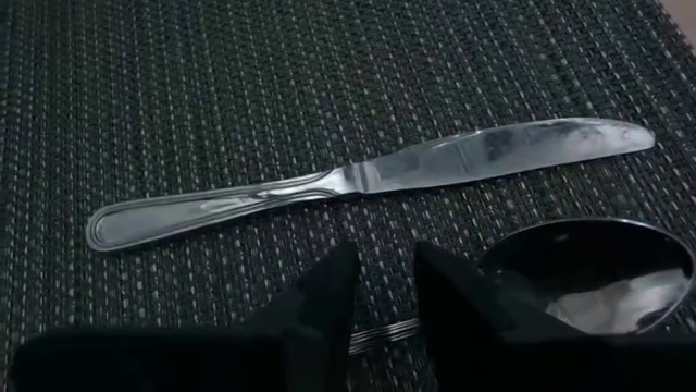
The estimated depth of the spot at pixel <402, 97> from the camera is 15.2 centimeters.
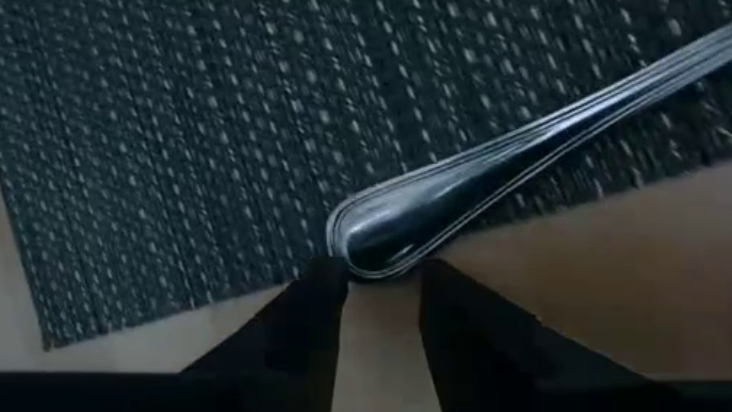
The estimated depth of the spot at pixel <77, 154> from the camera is 14.7 centimeters.
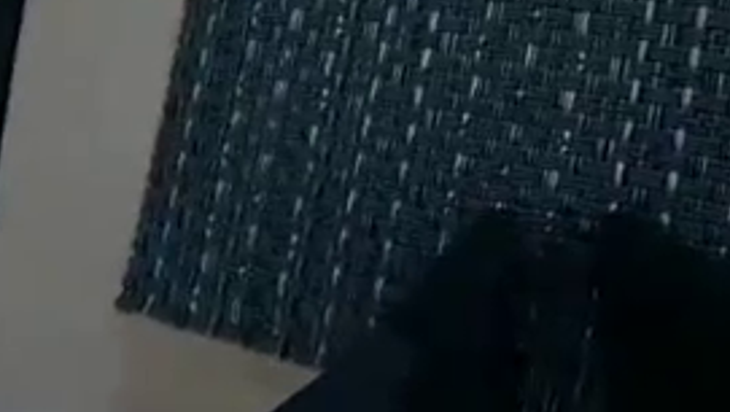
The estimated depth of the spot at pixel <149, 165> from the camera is 12.8 centimeters.
